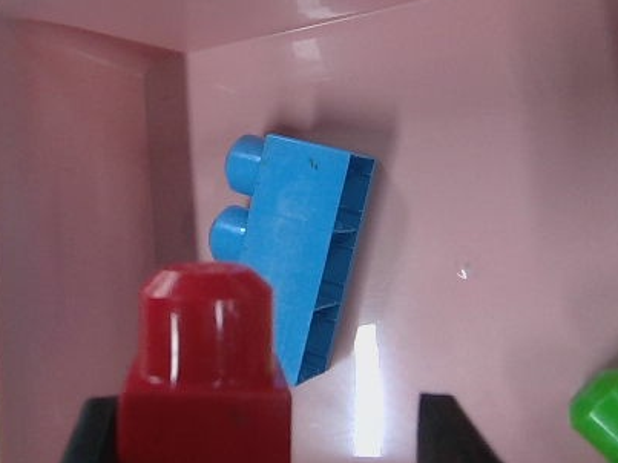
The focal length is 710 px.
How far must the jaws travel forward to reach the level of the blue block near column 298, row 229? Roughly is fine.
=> 0.13 meters
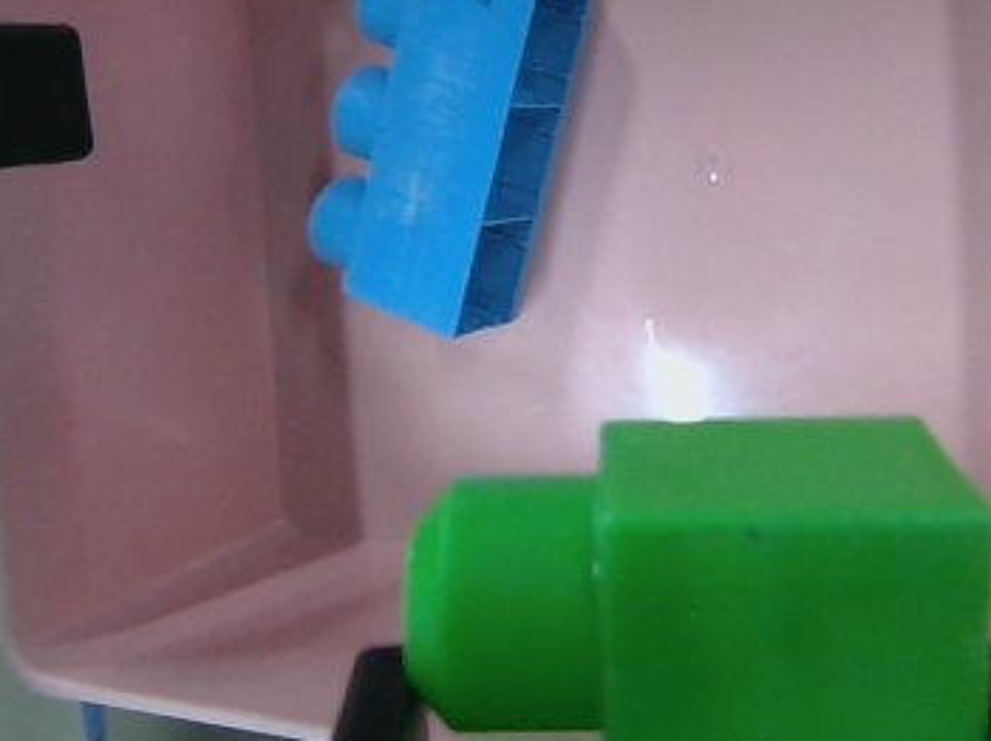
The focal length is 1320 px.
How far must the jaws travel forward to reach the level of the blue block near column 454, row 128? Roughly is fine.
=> 0.18 meters
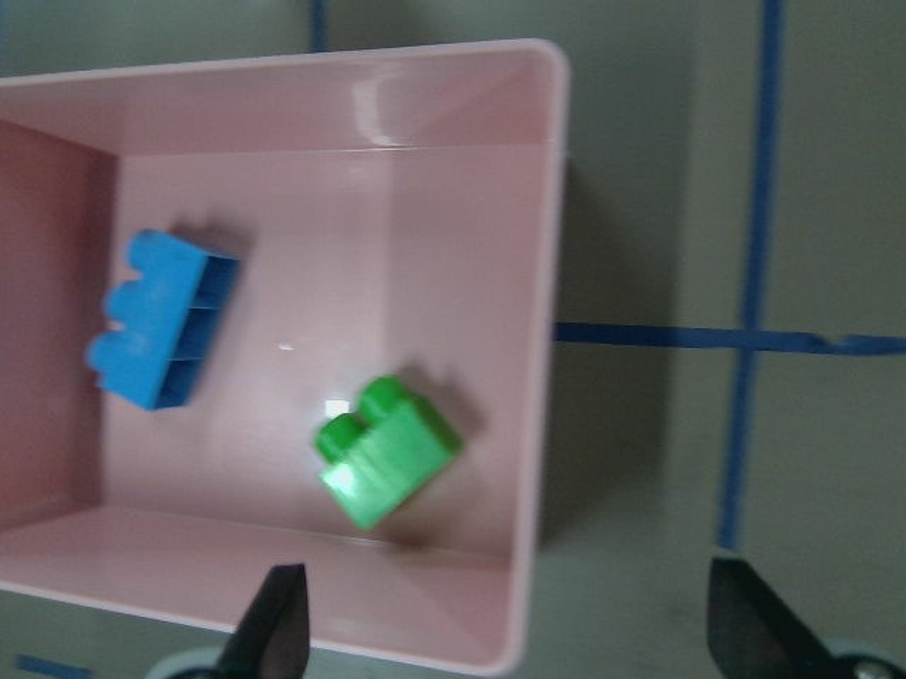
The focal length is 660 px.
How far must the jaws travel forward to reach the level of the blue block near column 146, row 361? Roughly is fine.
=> 0.21 meters
